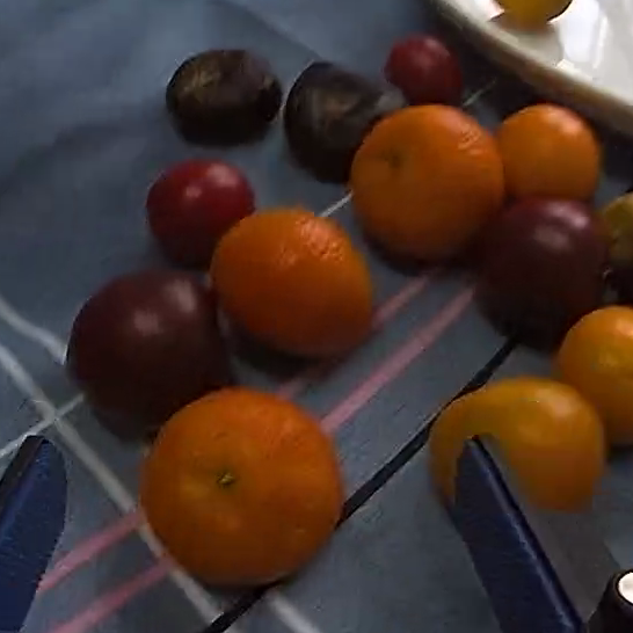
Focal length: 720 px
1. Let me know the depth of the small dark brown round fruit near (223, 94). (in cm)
Its depth is about 24.5 centimeters.
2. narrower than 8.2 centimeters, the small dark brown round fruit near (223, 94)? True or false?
True.
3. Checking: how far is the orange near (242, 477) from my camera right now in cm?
Somewhere near 14.1 centimeters.
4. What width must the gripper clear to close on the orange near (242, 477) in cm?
4.2 centimeters, roughly.
